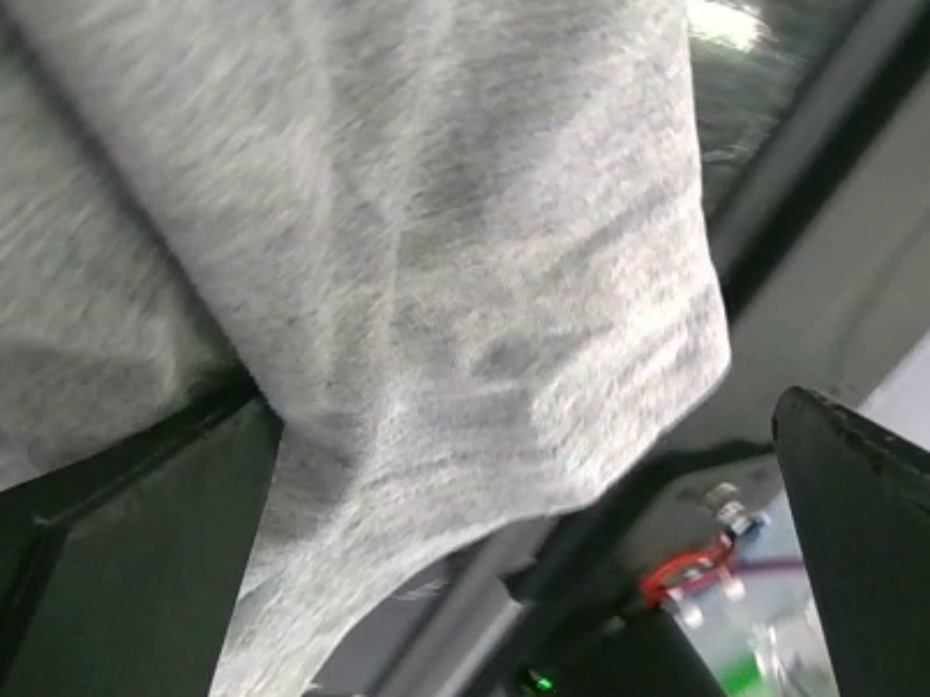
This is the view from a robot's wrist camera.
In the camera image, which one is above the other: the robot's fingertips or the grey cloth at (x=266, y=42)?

the grey cloth at (x=266, y=42)

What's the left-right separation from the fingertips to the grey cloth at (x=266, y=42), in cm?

left by 2.8

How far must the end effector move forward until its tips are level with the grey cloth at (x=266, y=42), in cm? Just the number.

0.5

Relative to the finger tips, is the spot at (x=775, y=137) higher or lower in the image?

higher

